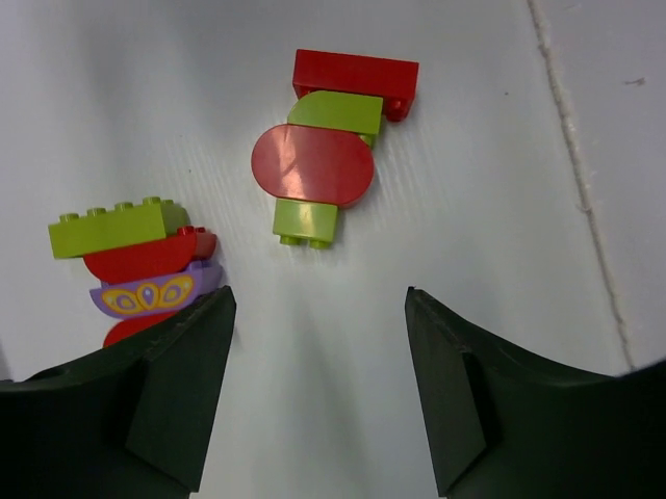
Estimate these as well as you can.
<question>Which has fewer pixel columns between it and the image's right edge: the red disc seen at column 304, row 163 or the yellow-green lego brick seen at column 126, row 226?
[a] the yellow-green lego brick
[b] the red disc</question>
<answer>b</answer>
<question>Suppose a robot must pull the yellow-green lego brick seen at column 126, row 226, not push it, so it ends up further off-centre in the image. Which side of the yellow-green lego brick seen at column 126, row 226 should the gripper hold, right or left?
[a] left
[b] right</question>
<answer>a</answer>
